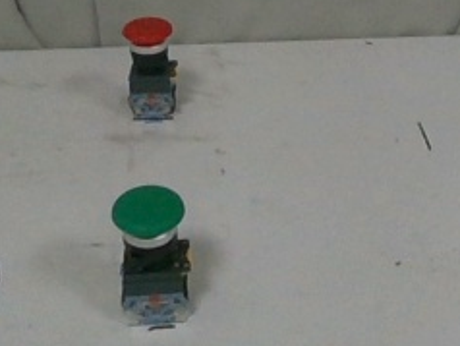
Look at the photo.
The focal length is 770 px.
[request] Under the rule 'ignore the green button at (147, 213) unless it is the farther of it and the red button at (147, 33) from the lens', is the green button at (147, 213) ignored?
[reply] yes
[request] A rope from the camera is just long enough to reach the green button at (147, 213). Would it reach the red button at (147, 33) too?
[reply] no
